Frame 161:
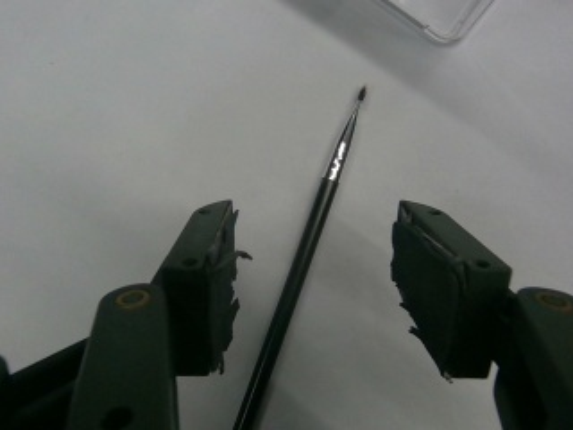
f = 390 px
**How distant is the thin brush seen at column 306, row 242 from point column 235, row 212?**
0.027 meters

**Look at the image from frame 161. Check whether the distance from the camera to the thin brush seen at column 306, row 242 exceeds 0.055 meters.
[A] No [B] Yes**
B

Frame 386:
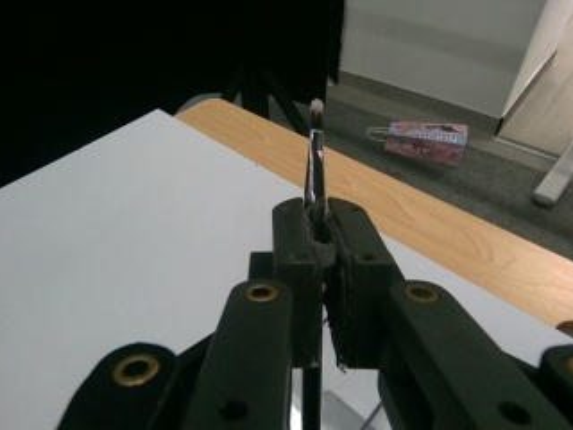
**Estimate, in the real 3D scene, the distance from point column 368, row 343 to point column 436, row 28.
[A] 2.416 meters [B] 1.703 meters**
B

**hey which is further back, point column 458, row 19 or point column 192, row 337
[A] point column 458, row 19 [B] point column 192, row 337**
A

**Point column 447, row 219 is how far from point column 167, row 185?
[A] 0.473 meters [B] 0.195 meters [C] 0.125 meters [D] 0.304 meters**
D

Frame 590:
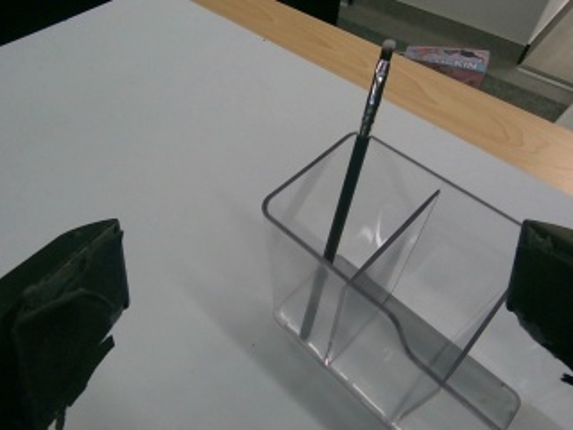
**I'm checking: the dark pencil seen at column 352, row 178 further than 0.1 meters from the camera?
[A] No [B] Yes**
B

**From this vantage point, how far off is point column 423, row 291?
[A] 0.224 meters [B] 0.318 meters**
A

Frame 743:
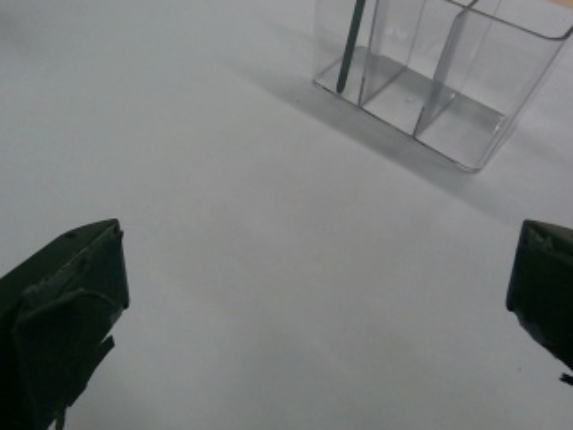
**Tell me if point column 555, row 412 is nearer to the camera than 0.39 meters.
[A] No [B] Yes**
B

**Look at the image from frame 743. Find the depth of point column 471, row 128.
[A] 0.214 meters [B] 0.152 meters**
A

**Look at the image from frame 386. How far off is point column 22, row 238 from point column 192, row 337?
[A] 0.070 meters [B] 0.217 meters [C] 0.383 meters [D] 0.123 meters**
B

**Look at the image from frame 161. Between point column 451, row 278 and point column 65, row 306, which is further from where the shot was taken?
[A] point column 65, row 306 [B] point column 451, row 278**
A

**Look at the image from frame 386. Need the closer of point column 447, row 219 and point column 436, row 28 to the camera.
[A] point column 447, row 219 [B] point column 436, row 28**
A

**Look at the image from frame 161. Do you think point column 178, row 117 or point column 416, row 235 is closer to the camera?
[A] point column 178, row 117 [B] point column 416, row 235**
B

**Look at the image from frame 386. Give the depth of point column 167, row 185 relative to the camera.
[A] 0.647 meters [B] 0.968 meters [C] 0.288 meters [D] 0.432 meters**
D

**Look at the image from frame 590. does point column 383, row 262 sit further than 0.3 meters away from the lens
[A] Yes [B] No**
B

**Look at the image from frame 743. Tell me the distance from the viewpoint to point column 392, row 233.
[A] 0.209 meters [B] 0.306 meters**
A

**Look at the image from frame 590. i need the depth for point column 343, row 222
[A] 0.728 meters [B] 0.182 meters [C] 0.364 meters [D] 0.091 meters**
B

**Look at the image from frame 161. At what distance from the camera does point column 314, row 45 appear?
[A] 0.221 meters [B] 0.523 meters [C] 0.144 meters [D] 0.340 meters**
C

